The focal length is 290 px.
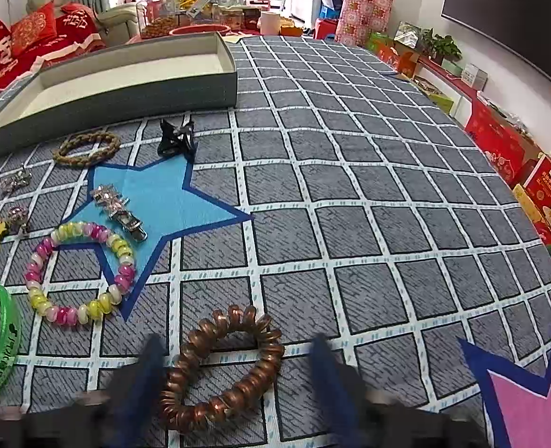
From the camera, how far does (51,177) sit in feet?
0.588

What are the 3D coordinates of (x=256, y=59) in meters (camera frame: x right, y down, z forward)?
(-0.018, -0.232, 0.368)

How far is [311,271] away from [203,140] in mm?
132

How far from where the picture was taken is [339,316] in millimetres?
133

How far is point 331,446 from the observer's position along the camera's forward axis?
90 millimetres

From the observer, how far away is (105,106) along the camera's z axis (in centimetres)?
21.6

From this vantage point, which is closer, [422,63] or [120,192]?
[120,192]

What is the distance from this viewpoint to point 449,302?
143 mm

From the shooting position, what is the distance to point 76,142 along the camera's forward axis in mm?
204

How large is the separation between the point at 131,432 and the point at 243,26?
128.5cm

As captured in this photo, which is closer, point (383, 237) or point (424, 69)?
point (383, 237)

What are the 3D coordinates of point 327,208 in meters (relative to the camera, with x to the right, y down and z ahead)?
(0.032, -0.010, 0.177)

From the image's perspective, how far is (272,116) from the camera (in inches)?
9.74

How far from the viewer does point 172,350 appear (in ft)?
0.365

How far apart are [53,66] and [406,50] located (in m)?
2.318

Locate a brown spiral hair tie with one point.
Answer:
(265, 365)

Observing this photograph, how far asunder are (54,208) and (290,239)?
15.9 centimetres

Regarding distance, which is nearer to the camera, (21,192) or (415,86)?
(21,192)
